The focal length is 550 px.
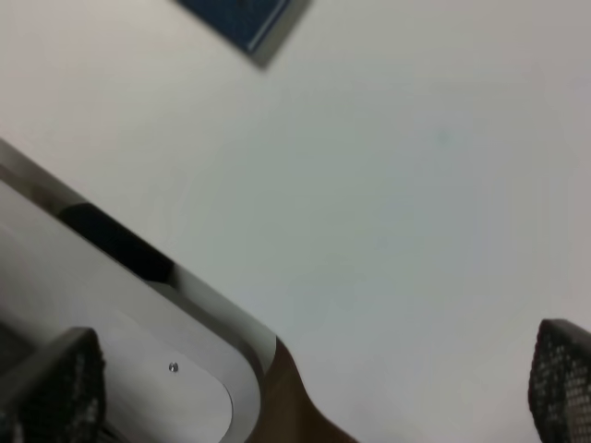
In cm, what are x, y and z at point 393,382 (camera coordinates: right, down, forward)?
(6.2, 9.7, 34.4)

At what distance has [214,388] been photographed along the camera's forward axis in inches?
21.96

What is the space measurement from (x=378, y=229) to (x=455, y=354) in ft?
0.29

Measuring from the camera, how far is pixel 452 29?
12.47 inches

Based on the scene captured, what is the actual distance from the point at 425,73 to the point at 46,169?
0.23 metres

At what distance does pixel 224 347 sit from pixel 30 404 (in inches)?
18.94

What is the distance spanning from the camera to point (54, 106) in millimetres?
338

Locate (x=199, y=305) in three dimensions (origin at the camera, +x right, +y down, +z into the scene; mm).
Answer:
(-104, 89, 611)

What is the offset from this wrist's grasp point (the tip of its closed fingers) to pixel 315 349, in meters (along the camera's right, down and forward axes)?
(0.009, 0.046, 0.225)

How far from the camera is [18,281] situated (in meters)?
0.56

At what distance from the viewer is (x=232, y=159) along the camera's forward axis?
333 mm

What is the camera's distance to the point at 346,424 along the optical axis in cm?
35.2

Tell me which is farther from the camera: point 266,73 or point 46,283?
point 46,283

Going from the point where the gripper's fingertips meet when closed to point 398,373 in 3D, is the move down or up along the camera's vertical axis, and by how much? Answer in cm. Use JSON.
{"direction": "down", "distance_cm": 6.0}

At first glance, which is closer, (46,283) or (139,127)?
(139,127)

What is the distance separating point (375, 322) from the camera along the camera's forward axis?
1.110 feet

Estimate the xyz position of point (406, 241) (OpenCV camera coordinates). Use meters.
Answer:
(0.067, 0.010, 0.329)

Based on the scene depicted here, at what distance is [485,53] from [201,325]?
37.3cm

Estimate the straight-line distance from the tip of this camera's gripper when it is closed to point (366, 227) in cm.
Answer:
21.6

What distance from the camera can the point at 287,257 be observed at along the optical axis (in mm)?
338

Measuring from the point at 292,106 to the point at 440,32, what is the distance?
0.09 metres

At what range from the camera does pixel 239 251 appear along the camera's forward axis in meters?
0.34

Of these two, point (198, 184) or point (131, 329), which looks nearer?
point (198, 184)

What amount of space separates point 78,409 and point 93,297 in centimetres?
47.6

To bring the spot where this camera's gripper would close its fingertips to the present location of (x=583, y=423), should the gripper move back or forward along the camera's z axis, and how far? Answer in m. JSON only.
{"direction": "back", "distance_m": 0.019}
